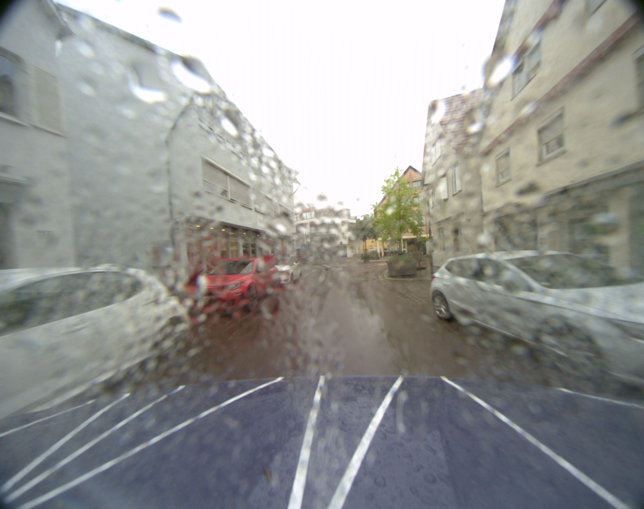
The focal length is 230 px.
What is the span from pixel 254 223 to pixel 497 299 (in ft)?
43.6

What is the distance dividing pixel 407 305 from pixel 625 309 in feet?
16.3

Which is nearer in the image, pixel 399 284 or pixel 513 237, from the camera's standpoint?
pixel 513 237

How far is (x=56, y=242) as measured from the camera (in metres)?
5.45

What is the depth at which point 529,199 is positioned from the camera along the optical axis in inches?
329

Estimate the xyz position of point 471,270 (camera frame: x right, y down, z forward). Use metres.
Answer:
(2.77, 0.29, 4.34)

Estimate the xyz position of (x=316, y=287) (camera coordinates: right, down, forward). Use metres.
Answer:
(-0.34, 1.70, 11.99)

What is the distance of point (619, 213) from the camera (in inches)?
209

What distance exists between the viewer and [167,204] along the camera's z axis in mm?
9408

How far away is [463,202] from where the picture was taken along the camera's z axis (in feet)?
42.5

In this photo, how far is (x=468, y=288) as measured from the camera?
4.31 meters

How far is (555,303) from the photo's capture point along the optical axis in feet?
9.30

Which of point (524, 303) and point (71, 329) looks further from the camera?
point (524, 303)

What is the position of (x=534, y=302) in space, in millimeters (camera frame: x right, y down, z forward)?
(2766, 619, 3038)

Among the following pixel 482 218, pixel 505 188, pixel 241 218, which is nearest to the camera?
pixel 505 188

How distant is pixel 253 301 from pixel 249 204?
921 cm

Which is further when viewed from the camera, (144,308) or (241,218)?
(241,218)

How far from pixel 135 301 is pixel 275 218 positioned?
16.4 metres

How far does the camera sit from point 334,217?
5614cm

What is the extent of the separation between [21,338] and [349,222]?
198 feet

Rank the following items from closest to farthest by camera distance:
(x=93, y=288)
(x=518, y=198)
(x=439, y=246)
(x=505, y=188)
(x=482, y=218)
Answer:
(x=93, y=288)
(x=518, y=198)
(x=505, y=188)
(x=482, y=218)
(x=439, y=246)

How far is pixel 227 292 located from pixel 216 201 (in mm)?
6242

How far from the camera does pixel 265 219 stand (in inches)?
645
